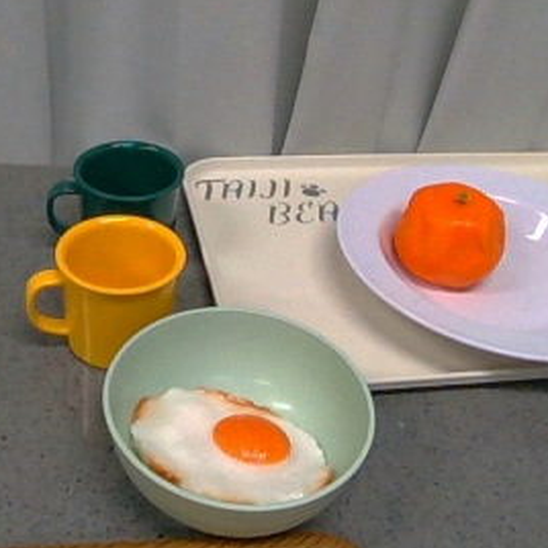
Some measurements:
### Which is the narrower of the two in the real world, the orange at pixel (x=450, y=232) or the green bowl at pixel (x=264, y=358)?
the orange

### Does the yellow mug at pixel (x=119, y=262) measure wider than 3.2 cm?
yes

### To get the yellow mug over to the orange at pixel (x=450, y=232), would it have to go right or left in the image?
right

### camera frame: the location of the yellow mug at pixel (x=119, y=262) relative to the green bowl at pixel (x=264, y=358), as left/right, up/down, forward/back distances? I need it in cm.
8.5 cm to the left, 5.2 cm up, 5.2 cm forward

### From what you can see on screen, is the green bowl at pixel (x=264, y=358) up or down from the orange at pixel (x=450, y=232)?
down

